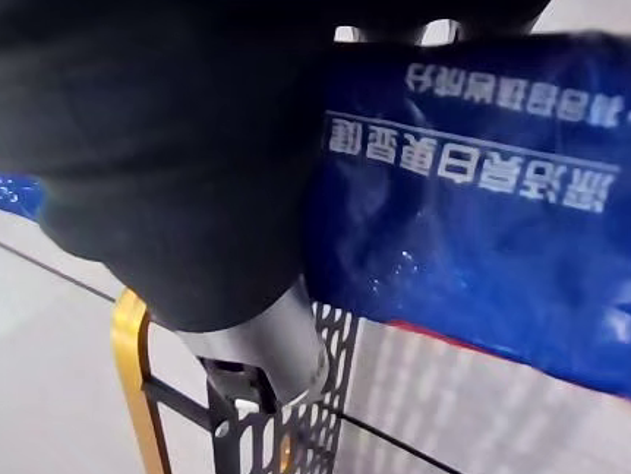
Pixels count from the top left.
Q: What's the depth to pixel (596, 286)? (Unit: metres)
A: 0.063 m
Q: Which object lies further away from the lens, pixel (59, 167) or pixel (561, 473)?
A: Pixel (561, 473)
Q: hey which is further back, pixel (630, 321) or pixel (514, 441)
A: Pixel (514, 441)
Q: Tell me the distance from the viewpoint to pixel (227, 284). (Unit: metres)
A: 0.069 m
Q: depth of pixel (472, 326)
(Unit: metres)
A: 0.072 m
